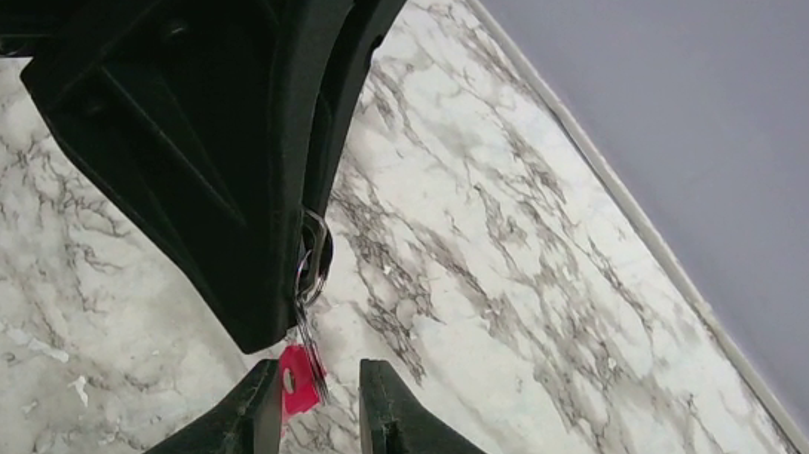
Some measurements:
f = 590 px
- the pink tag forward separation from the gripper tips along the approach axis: 6 mm
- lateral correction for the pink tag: 7 mm left
